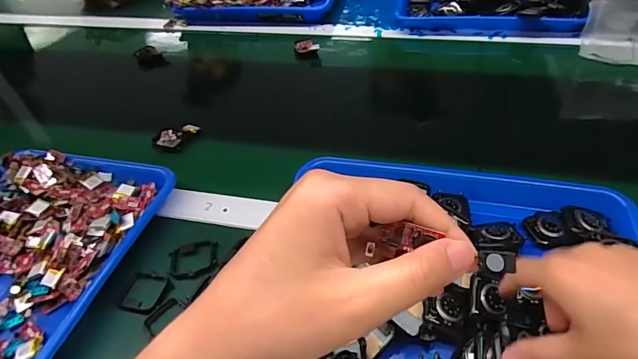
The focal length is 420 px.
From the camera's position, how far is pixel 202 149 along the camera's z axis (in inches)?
23.15

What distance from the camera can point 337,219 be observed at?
0.161 metres

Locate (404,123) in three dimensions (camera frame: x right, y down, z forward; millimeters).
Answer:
(241, -158, 1144)

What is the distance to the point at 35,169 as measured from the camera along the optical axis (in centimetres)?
51.6

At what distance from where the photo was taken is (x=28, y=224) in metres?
0.482

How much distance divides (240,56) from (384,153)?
75.8 cm

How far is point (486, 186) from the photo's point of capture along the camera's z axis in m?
0.414

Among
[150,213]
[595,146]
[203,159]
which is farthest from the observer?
[595,146]

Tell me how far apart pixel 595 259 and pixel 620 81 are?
586 millimetres

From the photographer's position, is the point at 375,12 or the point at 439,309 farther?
the point at 375,12

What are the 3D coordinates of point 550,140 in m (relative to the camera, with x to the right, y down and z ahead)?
(0.951, -0.159, 1.626)

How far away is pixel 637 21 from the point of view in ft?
2.004

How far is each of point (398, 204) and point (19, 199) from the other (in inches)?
19.38

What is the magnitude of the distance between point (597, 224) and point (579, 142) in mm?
1504

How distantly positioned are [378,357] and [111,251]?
27.7cm

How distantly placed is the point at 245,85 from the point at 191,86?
21.5 cm

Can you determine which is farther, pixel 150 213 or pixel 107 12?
pixel 107 12

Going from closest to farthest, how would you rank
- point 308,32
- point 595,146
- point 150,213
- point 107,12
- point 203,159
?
1. point 150,213
2. point 203,159
3. point 308,32
4. point 107,12
5. point 595,146

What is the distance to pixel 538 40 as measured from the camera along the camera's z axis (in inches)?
25.72

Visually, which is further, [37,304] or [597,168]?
[597,168]

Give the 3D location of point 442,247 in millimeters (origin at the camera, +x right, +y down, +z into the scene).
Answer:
(50, 27, 167)

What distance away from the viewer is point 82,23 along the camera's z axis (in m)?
1.029

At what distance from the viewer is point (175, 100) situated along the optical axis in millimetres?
1556
